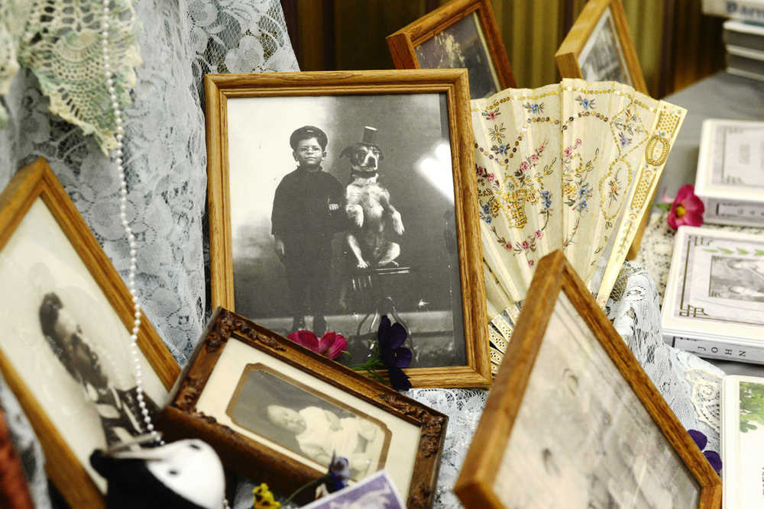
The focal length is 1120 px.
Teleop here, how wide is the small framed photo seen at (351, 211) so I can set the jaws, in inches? 10.2
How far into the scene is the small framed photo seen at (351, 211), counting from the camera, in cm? 94.2
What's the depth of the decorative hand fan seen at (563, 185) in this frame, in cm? 101.7
